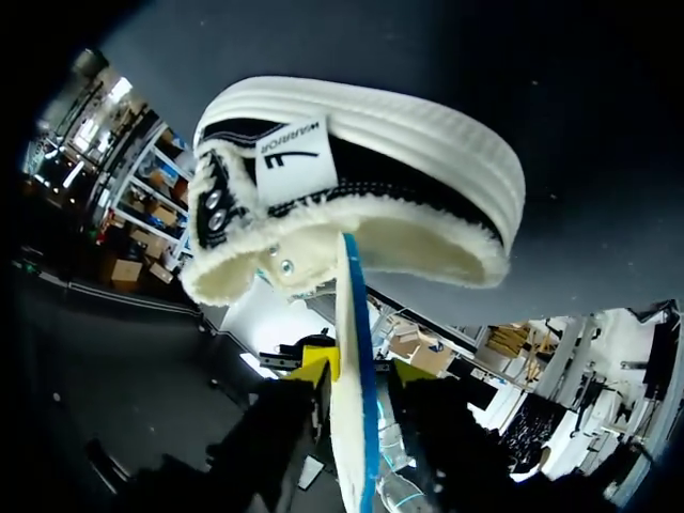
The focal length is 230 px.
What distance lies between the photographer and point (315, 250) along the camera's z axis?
147mm

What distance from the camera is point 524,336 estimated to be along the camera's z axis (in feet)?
6.869

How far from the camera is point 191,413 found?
7.216ft

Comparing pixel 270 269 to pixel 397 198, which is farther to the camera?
pixel 270 269

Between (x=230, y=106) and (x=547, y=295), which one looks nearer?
(x=230, y=106)

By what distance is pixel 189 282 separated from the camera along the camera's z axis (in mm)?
99

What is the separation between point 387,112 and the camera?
2.84 inches

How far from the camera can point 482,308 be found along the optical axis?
27.8 centimetres

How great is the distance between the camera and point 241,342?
11.792ft

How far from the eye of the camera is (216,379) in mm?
3135

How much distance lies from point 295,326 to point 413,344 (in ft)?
7.214

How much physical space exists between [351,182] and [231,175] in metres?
0.068

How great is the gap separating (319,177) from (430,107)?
5.4 cm

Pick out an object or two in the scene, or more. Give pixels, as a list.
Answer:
- insole [352,352]

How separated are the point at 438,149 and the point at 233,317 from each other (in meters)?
4.361

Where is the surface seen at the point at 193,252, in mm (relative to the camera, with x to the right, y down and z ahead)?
(-77, -10, 85)

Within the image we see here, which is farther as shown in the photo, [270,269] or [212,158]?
[270,269]

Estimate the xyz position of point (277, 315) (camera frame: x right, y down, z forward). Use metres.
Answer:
(-1.304, 0.685, 3.473)
